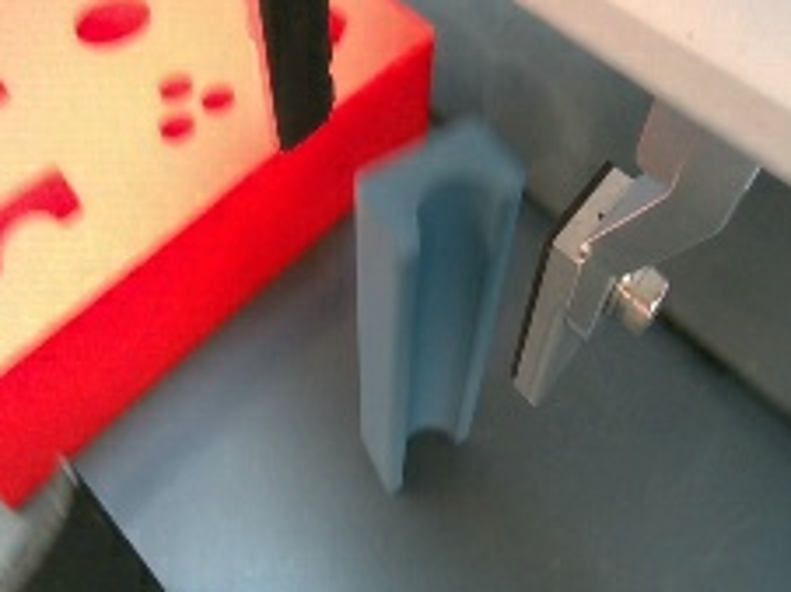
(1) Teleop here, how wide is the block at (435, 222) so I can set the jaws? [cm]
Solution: 4 centimeters.
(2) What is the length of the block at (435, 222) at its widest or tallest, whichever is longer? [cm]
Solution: 10 centimeters.
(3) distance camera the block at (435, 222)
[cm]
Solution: 15 centimeters.
